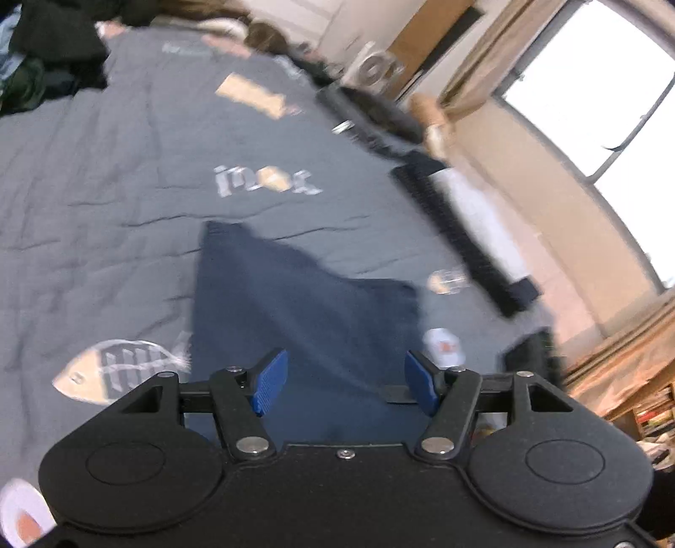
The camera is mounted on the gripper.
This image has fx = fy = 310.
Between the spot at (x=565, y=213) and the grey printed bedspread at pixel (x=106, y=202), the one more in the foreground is the grey printed bedspread at pixel (x=106, y=202).
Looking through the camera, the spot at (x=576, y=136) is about 129 cm away.
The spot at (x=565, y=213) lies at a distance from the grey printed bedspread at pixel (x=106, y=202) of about 183 cm.
